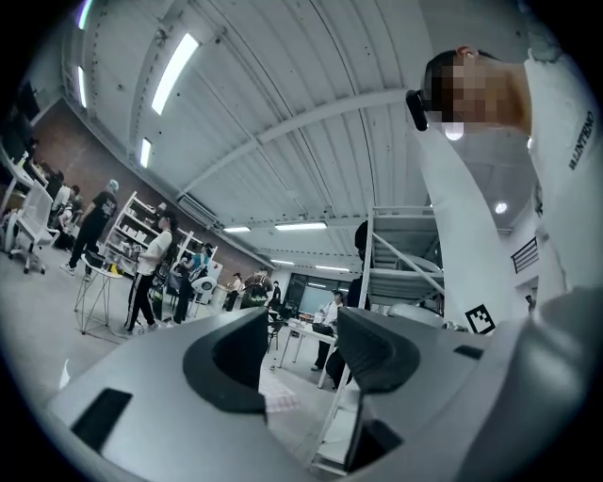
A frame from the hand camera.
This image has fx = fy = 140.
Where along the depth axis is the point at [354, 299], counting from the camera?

around 86.0 centimetres

